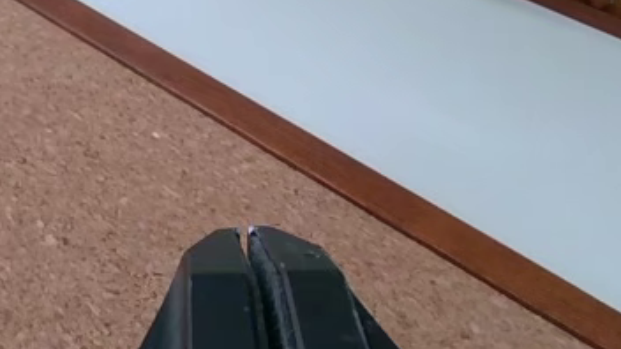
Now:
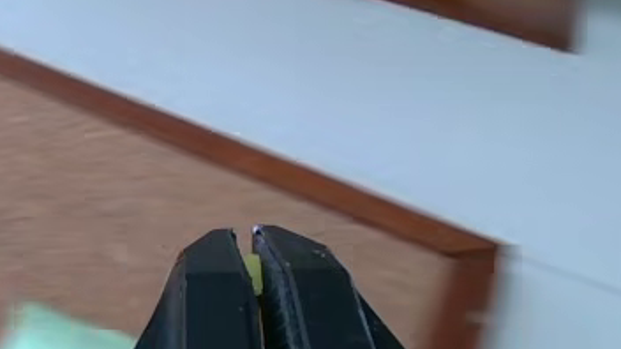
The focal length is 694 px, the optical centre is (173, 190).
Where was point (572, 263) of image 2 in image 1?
out of view
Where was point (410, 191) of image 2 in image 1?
out of view
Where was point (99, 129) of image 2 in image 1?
[251, 159]
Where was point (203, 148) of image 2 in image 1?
[376, 202]
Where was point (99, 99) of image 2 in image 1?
[253, 119]
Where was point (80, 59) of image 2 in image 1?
[229, 60]
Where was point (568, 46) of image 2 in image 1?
out of view
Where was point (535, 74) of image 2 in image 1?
out of view
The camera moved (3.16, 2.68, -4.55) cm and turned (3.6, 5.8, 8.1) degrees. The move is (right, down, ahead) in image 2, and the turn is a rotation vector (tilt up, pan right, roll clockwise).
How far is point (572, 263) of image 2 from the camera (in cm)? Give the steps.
In image 1: out of view, so can't triangulate
Depth ≈ 24.8 cm
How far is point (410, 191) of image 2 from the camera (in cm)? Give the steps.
In image 1: out of view, so can't triangulate
Depth ≈ 27.1 cm
